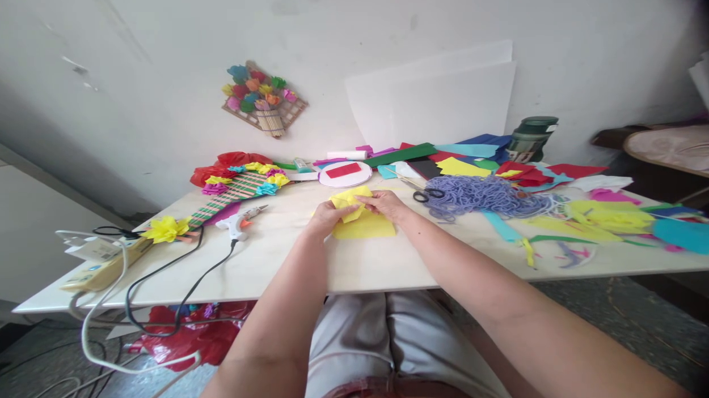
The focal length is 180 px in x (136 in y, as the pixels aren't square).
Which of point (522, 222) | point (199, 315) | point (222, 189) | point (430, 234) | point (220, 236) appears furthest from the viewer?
point (199, 315)

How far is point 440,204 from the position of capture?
0.423 metres

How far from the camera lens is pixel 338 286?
0.910ft

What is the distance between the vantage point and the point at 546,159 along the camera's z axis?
3.013ft

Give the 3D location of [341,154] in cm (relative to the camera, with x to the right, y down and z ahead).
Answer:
(-5.0, -23.8, 70.8)

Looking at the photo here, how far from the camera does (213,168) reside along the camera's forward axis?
0.626 m

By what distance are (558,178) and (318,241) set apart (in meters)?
0.591

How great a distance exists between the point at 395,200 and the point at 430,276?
169 mm

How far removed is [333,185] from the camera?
0.566 meters

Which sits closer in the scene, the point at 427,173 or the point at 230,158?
the point at 427,173

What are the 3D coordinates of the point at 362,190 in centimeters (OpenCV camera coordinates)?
(1.7, -2.4, 36.8)

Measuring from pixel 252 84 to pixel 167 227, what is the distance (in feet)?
1.941

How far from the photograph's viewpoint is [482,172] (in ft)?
1.710

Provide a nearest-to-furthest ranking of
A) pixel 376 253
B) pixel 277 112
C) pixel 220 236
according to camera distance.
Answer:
pixel 376 253
pixel 220 236
pixel 277 112

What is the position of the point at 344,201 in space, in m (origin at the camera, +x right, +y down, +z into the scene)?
(-0.021, 0.008, 0.368)

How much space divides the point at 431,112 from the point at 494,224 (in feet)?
1.774

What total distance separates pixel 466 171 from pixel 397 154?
234mm

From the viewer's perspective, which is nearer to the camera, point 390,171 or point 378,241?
point 378,241

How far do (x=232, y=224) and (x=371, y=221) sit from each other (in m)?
0.322

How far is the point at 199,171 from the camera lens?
618 millimetres

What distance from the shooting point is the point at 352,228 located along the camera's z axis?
1.261 ft

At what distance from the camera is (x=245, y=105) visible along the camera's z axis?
581mm

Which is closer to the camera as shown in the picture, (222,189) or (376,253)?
(376,253)
